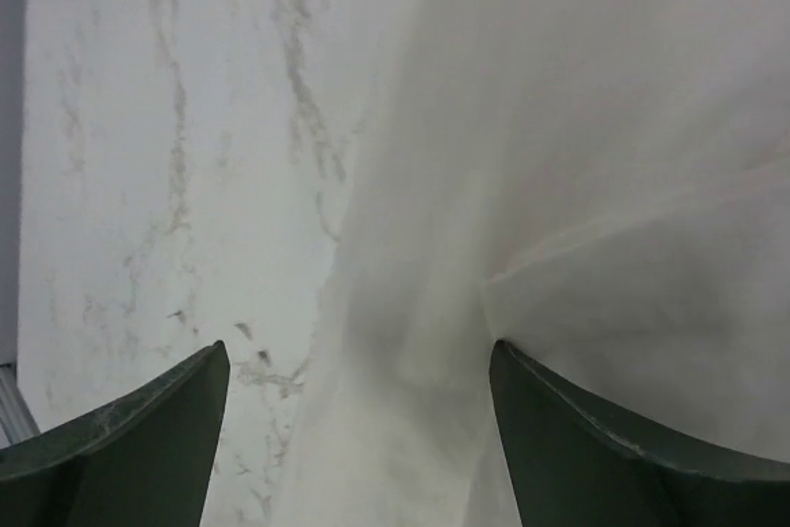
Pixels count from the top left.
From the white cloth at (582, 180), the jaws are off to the left as seen in the photo.
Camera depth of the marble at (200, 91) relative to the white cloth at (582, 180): farther.
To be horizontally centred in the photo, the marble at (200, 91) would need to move right.
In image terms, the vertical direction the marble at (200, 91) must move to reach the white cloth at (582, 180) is down.
